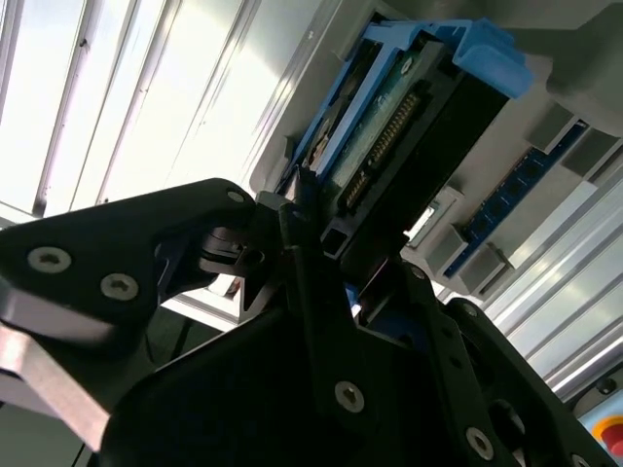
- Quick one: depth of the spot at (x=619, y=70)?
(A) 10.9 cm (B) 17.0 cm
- A
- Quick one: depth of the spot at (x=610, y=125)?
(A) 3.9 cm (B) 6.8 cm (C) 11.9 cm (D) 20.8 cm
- C
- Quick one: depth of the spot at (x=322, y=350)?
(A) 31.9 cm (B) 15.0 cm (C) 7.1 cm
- C
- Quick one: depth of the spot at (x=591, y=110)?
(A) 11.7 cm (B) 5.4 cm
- A
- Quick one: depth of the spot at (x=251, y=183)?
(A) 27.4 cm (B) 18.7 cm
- A
